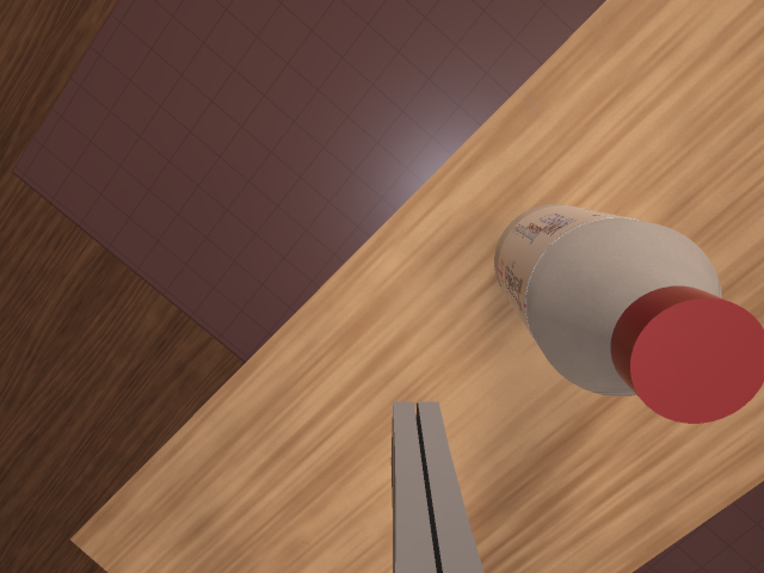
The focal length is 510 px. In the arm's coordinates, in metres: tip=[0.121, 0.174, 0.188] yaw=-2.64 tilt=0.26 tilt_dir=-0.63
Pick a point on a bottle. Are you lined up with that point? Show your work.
Bottle: pixel (630, 312)
Where the gripper would land: (422, 284)
Error right in the picture ≈ 0.051 m
Error up in the picture ≈ 0.023 m (measured parallel to the ground, though from here the point appears below the landing spot)
Picture right, in the arm's axes = (cos(yaw), sin(yaw)) = (cos(-2.64), sin(-2.64)) = (-0.877, -0.481)
Picture up, in the arm's axes = (-sin(yaw), cos(yaw)) = (0.481, -0.877)
Move = error right × picture right + error up × picture up = 0.051 × (-0.877, -0.481) + 0.023 × (0.481, -0.877) = (-0.034, -0.045) m
Goal = tip + move = (0.121, 0.174) + (-0.034, -0.045) = (0.087, 0.129) m
Distance to move = √((-0.034)² + (-0.045)²) = 0.056 m
Lined up (within 0.02 m)? 0.056 ≥ 0.02, so no
